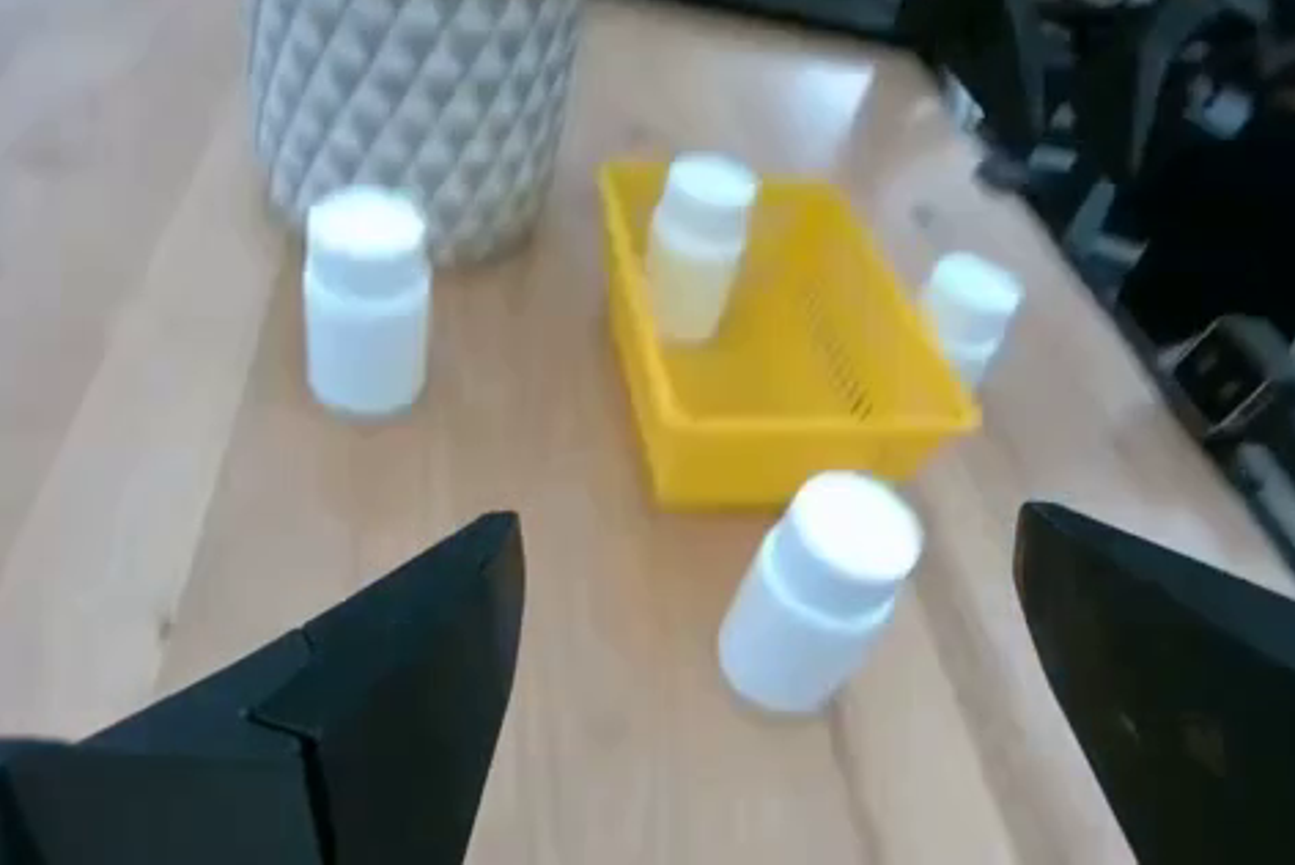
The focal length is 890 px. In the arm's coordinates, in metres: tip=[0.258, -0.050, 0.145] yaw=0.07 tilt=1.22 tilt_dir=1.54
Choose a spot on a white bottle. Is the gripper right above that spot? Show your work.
White bottle: at (835, 558)
Going straight down, the gripper lands: below the image
Offset right in the image ≈ 0.053 m
Offset up in the image ≈ 0.073 m
Image right, in the arm's axes = (cos(yaw), sin(yaw)) = (cos(0.07), sin(0.07)) = (0.998, 0.070)
Image up, in the arm's axes = (-sin(yaw), cos(yaw)) = (-0.070, 0.998)
Move = offset right × image right + offset up × image up = 0.053 × (0.998, 0.070) + 0.073 × (-0.070, 0.998) = (0.048, 0.077) m
New position = tip + move = (0.258, -0.050) + (0.048, 0.077) = (0.306, 0.027) m
Length of the move = √(0.048² + 0.077²) = 0.091 m
Lined up (within 0.02 m)? 0.091 ≥ 0.02, so no
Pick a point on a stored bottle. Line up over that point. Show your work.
Stored bottle: at (709, 190)
Going straight down, the gripper lands: below the image
Offset right in the image ≈ 0.021 m
Offset up in the image ≈ 0.240 m
Image right, in the arm's axes = (cos(yaw), sin(yaw)) = (cos(0.07), sin(0.07)) = (0.998, 0.070)
Image up, in the arm's axes = (-sin(yaw), cos(yaw)) = (-0.070, 0.998)
Move = offset right × image right + offset up × image up = 0.021 × (0.998, 0.070) + 0.240 × (-0.070, 0.998) = (0.004, 0.241) m
New position = tip + move = (0.258, -0.050) + (0.004, 0.241) = (0.262, 0.191) m
Length of the move = √(0.004² + 0.241²) = 0.241 m
Already lined up (within 0.02 m)? 0.241 ≥ 0.02, so no
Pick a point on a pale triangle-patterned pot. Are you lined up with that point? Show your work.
Pale triangle-patterned pot: at (410, 45)
Going straight down, the gripper lands: below the image
Offset right in the image ≈ -0.096 m
Offset up in the image ≈ 0.242 m
Image right, in the arm's axes = (cos(yaw), sin(yaw)) = (cos(0.07), sin(0.07)) = (0.998, 0.070)
Image up, in the arm's axes = (-sin(yaw), cos(yaw)) = (-0.070, 0.998)
Move = offset right × image right + offset up × image up = -0.096 × (0.998, 0.070) + 0.242 × (-0.070, 0.998) = (-0.113, 0.235) m
New position = tip + move = (0.258, -0.050) + (-0.113, 0.235) = (0.145, 0.185) m
Length of the move = √((-0.113)² + 0.235²) = 0.261 m
Lined up (within 0.02 m)? 0.261 ≥ 0.02, so no
